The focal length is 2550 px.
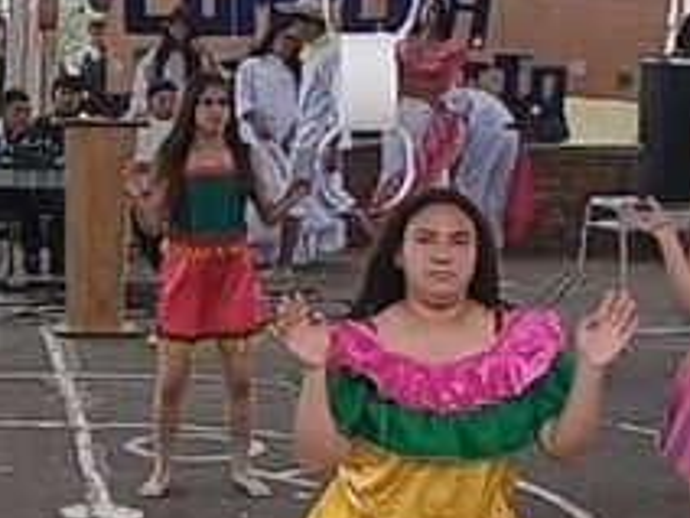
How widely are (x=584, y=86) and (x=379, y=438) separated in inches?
502

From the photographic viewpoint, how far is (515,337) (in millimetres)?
4593

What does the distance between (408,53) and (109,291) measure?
237 centimetres

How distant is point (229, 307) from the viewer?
8.36 metres

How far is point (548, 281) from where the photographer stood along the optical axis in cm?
1549

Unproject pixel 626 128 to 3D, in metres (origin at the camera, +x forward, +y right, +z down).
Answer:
(17.26, 1.88, -0.87)

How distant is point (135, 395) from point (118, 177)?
6.60 feet

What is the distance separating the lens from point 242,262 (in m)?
8.46

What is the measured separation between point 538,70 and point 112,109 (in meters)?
3.26

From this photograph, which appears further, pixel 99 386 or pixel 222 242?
pixel 99 386

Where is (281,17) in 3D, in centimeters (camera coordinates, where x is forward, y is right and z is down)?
(1544, -38, -146)

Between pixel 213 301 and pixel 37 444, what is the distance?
1225mm

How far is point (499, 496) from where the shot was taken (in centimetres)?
455

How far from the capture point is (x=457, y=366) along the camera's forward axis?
453 cm

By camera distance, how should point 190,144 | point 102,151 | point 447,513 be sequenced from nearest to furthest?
point 447,513, point 190,144, point 102,151

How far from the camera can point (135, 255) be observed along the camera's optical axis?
14.8 m

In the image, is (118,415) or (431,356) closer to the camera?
(431,356)

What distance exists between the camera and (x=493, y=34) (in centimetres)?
1694

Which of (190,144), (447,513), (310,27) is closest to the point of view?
(447,513)

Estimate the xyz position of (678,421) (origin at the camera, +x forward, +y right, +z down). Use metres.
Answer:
(6.43, 0.83, 0.41)

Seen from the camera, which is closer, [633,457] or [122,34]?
[633,457]

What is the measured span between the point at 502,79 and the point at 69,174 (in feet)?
17.6

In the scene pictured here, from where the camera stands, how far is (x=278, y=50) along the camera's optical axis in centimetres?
1526
